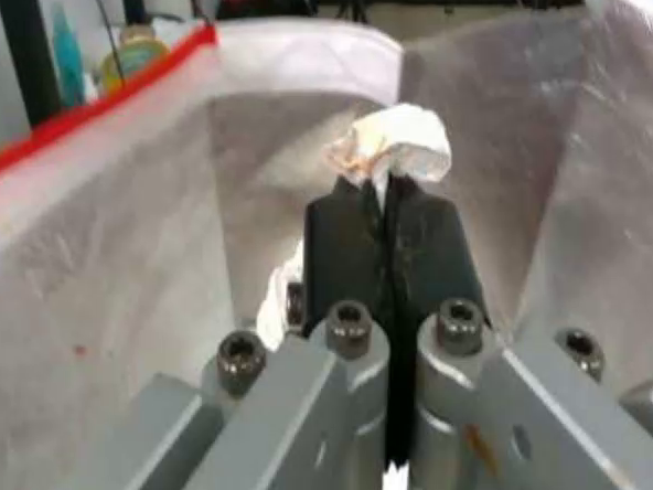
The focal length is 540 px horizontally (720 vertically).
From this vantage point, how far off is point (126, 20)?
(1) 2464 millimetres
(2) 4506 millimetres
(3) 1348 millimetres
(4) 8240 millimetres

3

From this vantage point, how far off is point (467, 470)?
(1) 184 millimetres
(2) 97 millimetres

2

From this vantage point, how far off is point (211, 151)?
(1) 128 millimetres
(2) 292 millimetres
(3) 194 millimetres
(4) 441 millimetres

2

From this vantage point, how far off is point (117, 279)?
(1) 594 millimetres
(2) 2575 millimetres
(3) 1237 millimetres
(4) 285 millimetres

4

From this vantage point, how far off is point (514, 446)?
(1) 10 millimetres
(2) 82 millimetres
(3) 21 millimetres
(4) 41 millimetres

2

